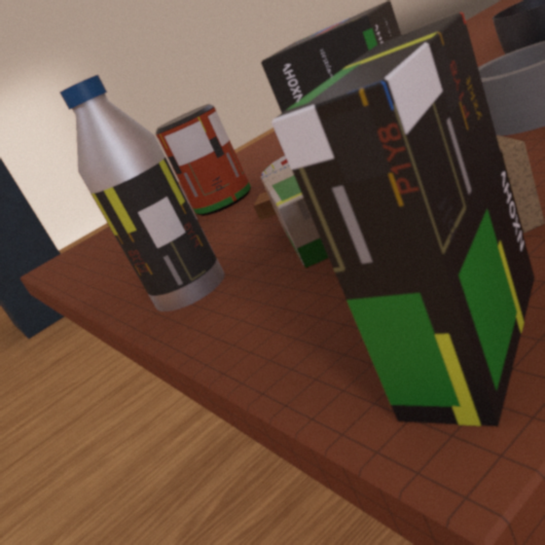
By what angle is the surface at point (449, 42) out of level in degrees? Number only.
90
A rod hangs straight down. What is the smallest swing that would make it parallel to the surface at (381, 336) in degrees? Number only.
0
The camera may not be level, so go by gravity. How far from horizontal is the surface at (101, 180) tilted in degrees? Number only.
90
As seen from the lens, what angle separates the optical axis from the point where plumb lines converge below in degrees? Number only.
69
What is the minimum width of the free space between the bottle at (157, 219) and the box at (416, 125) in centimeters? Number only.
20.1
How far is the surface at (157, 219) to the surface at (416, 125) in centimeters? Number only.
26.8
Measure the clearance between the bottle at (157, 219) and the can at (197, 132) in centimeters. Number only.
17.0
